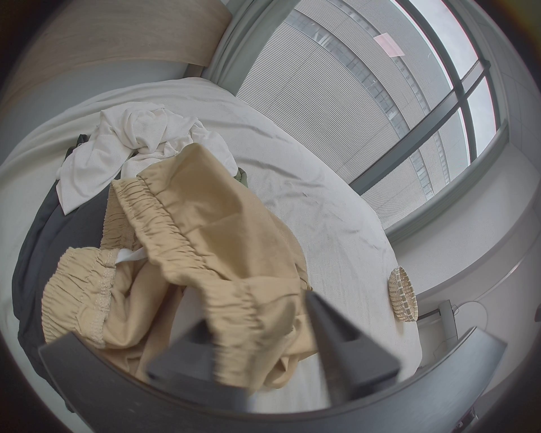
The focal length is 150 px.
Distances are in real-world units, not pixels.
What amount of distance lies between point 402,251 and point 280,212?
2153mm

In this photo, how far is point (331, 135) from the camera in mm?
1071

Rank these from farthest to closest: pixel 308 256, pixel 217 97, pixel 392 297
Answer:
pixel 217 97 > pixel 392 297 > pixel 308 256

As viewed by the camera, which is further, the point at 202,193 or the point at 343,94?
the point at 343,94

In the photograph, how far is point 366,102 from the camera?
83.6 cm

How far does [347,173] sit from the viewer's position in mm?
1309

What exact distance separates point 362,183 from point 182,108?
1495mm

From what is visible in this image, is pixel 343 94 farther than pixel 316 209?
Yes

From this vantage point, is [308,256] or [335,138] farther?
[335,138]

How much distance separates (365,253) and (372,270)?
8.1 centimetres

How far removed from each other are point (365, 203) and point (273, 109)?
1186 mm

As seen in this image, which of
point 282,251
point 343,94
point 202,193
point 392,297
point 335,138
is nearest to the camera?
point 202,193

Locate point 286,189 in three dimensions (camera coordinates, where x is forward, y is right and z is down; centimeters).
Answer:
(42.4, 4.7, -7.9)

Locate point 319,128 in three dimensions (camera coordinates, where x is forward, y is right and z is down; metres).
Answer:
(1.041, 0.395, -0.710)

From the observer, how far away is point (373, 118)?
0.912 metres

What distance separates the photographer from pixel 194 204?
0.134 meters

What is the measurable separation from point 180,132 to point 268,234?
0.227 metres

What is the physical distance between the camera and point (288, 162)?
0.565 meters

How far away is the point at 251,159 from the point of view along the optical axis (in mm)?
401

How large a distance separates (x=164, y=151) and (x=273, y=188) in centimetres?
26.6

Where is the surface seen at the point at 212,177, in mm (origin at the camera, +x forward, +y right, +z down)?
(136, -57, -39)

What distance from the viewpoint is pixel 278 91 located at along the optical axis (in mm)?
864

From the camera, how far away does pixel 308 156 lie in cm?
84.9
